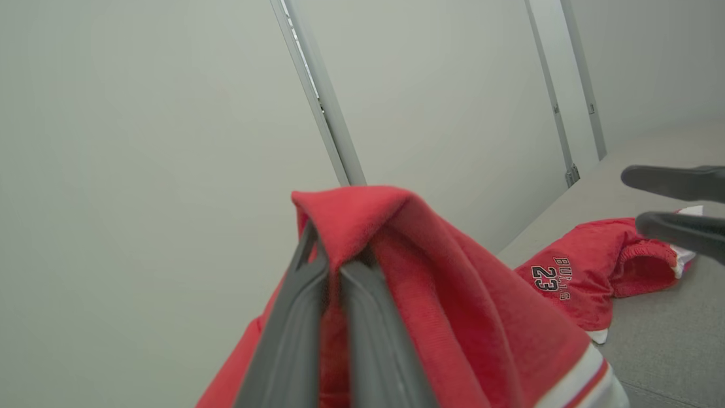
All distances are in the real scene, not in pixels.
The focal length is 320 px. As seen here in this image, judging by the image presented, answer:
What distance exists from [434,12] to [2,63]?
997 millimetres

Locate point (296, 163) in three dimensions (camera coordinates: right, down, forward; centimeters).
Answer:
(-14.4, -9.0, 68.8)

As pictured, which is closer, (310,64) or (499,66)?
(310,64)

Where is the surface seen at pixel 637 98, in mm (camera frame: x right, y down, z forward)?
(931, -359, 1096)

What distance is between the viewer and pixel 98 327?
47.5 centimetres

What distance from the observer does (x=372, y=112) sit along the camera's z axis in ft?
2.664

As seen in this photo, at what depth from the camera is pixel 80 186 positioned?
1.521ft

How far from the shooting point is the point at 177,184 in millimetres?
548

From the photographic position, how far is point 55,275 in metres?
0.444

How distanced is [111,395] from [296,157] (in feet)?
1.757

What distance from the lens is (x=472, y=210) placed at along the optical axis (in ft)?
3.444

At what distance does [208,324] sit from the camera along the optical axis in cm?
57.7

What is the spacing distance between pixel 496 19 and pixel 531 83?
29.9 cm

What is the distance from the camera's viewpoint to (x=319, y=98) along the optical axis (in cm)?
72.7

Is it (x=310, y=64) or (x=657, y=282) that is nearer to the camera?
(x=657, y=282)

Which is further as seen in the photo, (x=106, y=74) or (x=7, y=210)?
(x=106, y=74)

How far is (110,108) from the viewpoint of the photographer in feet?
1.603

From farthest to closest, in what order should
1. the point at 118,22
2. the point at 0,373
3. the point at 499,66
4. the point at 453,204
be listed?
the point at 499,66 > the point at 453,204 > the point at 118,22 > the point at 0,373

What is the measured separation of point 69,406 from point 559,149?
5.633ft

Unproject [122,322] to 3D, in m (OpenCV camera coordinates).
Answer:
(-0.396, 0.196, 0.495)

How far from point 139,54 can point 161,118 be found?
113mm

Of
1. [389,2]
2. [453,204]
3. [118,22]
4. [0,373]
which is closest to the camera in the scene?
[0,373]

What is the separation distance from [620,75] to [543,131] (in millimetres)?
308
